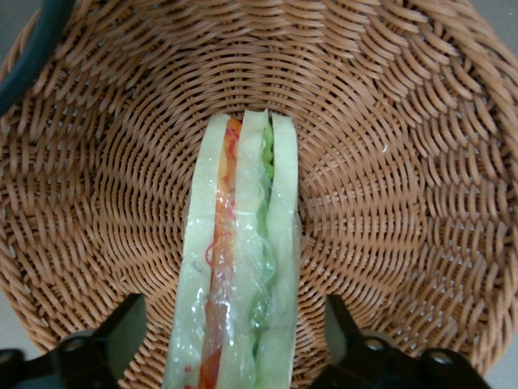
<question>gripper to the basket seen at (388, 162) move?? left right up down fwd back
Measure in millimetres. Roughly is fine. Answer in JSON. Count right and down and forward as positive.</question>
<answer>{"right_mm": 88, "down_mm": -69, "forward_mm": 33}</answer>
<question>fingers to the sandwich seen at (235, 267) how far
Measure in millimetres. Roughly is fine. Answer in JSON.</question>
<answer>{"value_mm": 45}</answer>
